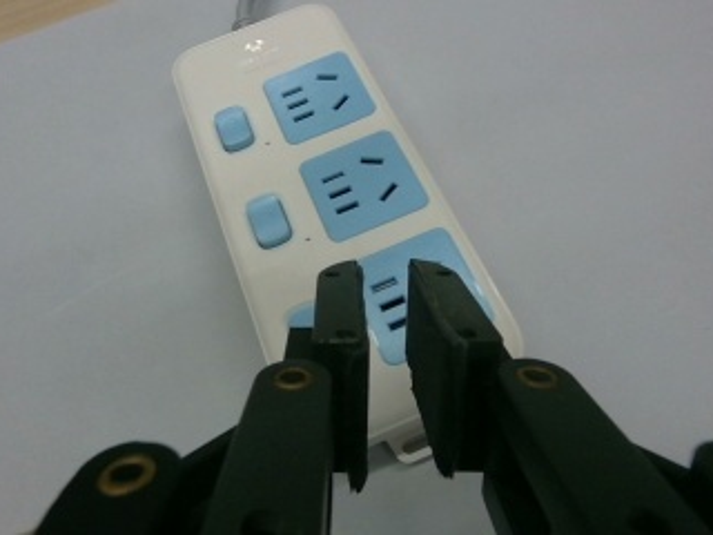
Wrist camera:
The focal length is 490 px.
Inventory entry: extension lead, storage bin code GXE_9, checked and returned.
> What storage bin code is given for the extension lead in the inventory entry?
The storage bin code is GXE_9.
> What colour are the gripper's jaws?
Black
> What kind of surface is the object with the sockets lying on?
It is lying on a plain, smooth, light grey surface.
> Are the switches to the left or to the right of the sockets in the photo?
Left
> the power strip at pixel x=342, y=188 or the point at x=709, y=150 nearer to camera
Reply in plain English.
Closer: the power strip at pixel x=342, y=188
